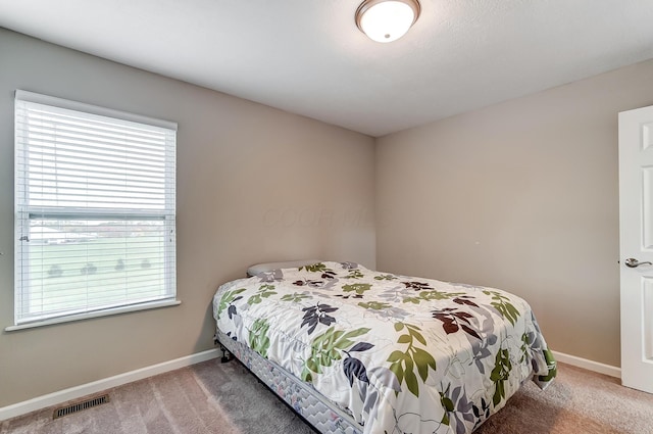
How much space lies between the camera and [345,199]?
3.84m

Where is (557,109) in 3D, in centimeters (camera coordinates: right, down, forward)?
(206, -96, 267)

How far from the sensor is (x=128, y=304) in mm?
2291

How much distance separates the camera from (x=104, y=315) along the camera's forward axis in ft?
7.14

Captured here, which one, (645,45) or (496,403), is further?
(645,45)

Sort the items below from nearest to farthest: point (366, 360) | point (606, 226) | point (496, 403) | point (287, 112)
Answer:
point (366, 360), point (496, 403), point (606, 226), point (287, 112)

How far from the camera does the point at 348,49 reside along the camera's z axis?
2102mm

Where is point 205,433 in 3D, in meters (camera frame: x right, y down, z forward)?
(-0.69, 1.23, 1.70)

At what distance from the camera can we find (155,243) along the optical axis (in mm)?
2434

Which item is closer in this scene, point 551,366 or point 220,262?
point 551,366

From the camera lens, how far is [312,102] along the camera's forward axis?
304 cm

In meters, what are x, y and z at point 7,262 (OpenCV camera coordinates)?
(-2.00, 0.29, 1.88)

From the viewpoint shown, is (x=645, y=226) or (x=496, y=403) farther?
(x=645, y=226)

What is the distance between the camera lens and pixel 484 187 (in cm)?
314

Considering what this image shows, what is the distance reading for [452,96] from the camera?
288cm

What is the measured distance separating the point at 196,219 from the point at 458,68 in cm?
250

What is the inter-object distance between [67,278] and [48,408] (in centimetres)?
83

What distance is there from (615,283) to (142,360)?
12.5 feet

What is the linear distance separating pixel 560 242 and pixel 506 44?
176 centimetres

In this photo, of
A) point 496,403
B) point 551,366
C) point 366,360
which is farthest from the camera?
point 551,366

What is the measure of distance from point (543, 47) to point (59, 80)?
11.0 feet

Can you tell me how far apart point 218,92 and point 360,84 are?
1.31 metres

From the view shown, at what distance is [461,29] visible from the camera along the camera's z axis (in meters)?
1.88
